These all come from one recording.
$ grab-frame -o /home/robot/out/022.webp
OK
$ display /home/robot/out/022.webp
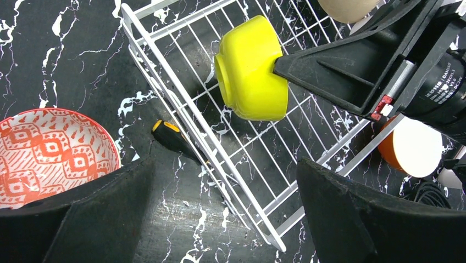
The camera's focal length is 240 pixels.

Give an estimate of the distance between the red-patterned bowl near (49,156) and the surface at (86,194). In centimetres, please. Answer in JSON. {"value_cm": 21}
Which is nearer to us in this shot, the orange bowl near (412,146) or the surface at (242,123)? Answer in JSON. {"value": "surface at (242,123)"}
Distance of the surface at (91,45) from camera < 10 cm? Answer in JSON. {"value": false}
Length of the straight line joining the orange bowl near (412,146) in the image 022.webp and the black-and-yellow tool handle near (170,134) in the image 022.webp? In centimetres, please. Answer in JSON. {"value_cm": 42}
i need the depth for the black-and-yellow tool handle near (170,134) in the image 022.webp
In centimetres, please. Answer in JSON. {"value_cm": 30}
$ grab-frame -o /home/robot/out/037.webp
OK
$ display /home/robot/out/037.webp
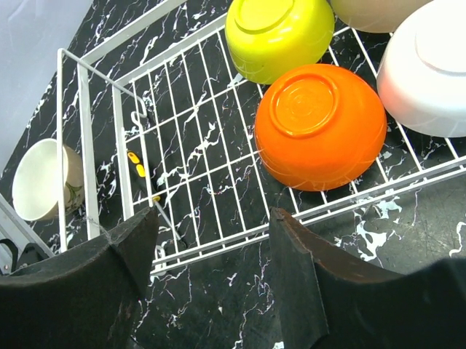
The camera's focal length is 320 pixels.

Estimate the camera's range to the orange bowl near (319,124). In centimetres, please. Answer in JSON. {"value_cm": 24}
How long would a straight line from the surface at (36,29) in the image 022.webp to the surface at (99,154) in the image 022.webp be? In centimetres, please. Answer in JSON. {"value_cm": 17}
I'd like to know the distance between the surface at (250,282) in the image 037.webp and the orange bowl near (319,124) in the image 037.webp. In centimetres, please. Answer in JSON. {"value_cm": 19}
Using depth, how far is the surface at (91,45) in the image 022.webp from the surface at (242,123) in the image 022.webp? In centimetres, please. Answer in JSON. {"value_cm": 22}
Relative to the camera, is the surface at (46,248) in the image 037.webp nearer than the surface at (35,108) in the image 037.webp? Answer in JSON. {"value": true}
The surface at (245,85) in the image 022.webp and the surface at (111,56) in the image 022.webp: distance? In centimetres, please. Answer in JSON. {"value_cm": 20}
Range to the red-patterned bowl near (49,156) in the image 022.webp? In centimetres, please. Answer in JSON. {"value_cm": 25}
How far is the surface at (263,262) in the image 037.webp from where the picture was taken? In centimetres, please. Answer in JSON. {"value_cm": 33}
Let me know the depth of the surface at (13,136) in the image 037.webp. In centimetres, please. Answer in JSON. {"value_cm": 60}
